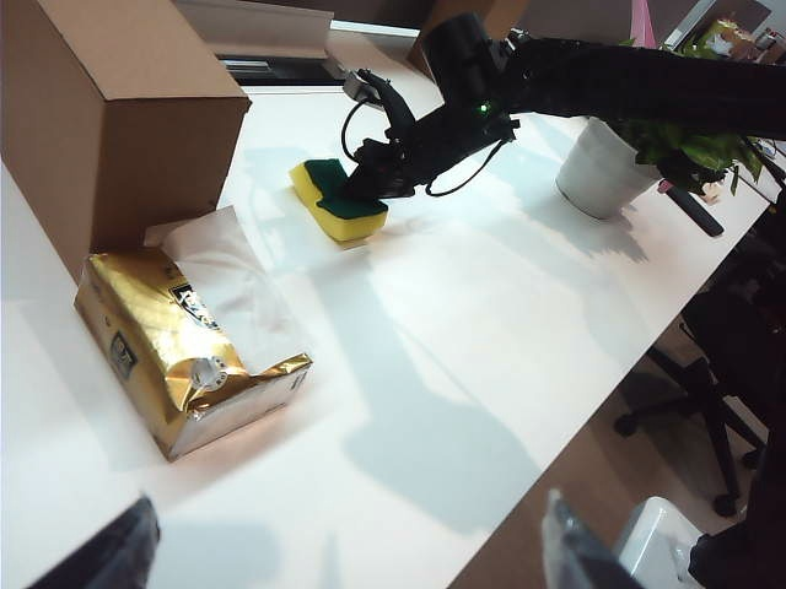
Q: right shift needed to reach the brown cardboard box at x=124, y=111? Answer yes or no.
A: no
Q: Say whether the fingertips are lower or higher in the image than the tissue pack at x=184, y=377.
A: lower
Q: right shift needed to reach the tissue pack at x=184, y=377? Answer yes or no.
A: no
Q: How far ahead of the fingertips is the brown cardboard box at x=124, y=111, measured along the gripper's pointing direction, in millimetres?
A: 254
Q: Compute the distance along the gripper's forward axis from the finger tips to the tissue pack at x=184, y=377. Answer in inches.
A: 8.3
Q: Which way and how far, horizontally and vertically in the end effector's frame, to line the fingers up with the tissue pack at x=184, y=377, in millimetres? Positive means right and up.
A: (-127, -131)
